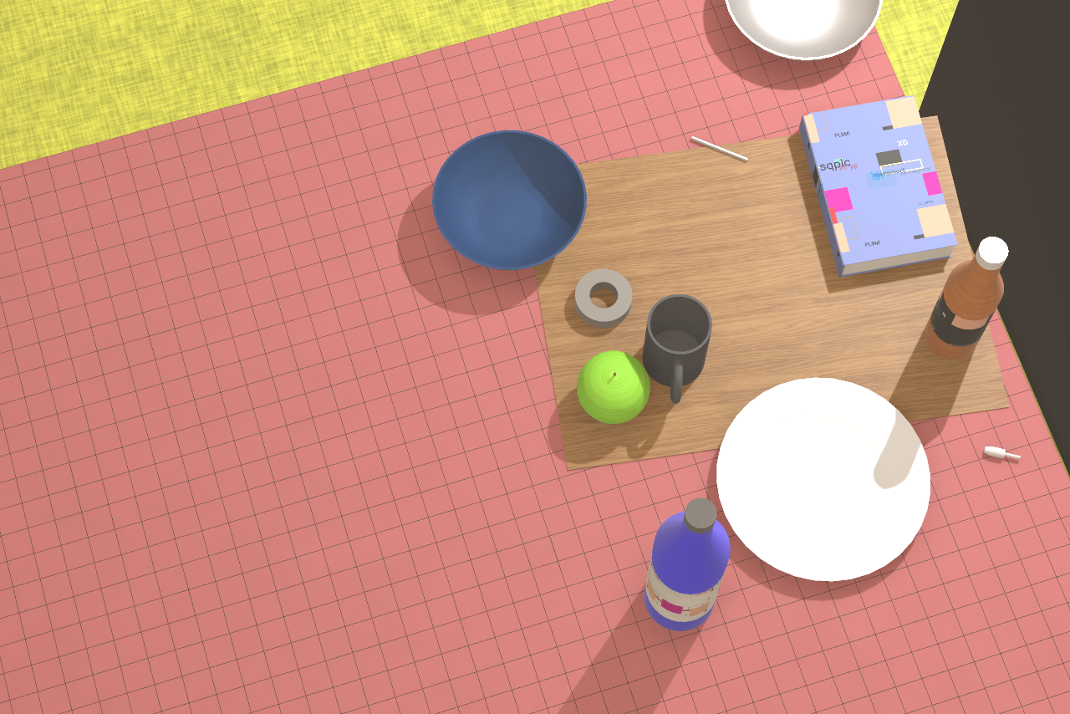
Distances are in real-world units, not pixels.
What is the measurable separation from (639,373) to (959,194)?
3.159ft

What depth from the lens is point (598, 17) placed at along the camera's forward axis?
2538mm

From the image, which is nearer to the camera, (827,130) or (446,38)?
(827,130)

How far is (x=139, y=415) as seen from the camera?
7.719 ft

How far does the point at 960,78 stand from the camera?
2.942m

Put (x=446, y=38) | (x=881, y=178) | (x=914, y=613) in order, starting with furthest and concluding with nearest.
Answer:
1. (x=446, y=38)
2. (x=881, y=178)
3. (x=914, y=613)

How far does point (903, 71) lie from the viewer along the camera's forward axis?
3205mm

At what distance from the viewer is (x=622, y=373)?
229.3 centimetres

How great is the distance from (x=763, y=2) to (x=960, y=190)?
65.8cm

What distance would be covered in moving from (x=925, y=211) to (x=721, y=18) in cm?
34.9

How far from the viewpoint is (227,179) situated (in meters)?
2.459

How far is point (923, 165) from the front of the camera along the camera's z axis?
242.8cm

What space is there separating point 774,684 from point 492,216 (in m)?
0.619

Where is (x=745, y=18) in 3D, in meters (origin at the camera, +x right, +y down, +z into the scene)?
(0.249, -0.400, 2.520)

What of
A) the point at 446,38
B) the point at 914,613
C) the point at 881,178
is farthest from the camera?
the point at 446,38

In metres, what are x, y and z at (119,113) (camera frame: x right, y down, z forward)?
(-0.619, -0.363, 3.173)

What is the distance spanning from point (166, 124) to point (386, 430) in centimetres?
46.2

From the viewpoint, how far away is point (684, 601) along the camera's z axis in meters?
2.154

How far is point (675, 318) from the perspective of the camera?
2354mm

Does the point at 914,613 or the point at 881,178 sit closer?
the point at 914,613

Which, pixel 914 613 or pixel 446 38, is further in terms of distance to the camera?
pixel 446 38

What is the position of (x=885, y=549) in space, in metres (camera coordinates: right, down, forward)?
(0.376, 0.206, 2.283)

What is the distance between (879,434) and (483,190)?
0.529 m
